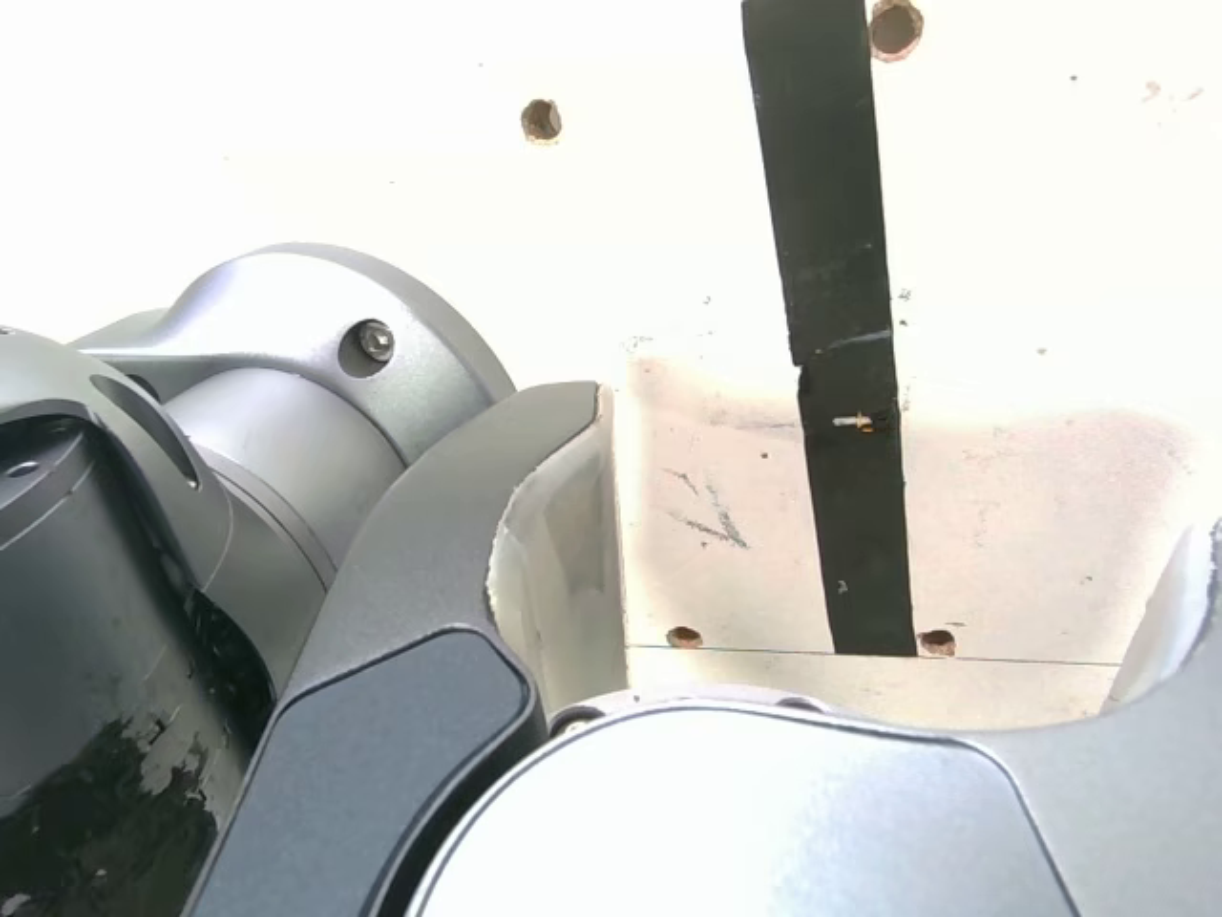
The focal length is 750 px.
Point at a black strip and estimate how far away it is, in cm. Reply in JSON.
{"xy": [808, 48], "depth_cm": 12.4}
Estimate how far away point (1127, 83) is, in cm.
11.5
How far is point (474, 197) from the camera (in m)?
0.155
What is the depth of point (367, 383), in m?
0.164
